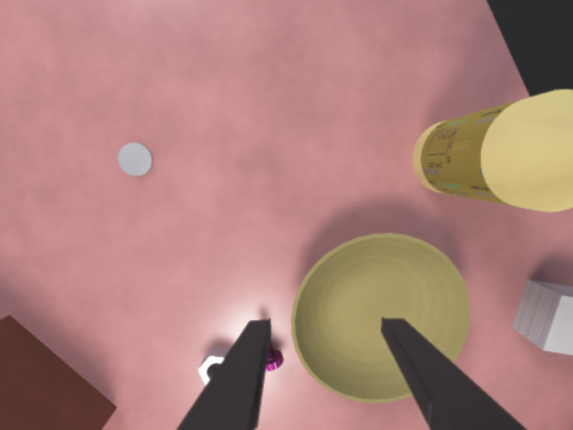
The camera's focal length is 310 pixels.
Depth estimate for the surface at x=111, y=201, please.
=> 23.9 cm
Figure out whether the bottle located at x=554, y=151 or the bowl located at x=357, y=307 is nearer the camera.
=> the bottle
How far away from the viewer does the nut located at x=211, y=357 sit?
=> 24.5 cm
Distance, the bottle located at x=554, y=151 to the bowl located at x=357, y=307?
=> 17.2 cm
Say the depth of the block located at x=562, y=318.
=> 21.9 cm
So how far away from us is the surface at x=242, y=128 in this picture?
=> 23.1 cm
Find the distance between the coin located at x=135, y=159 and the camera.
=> 23.2 cm
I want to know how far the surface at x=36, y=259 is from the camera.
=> 24.7 cm
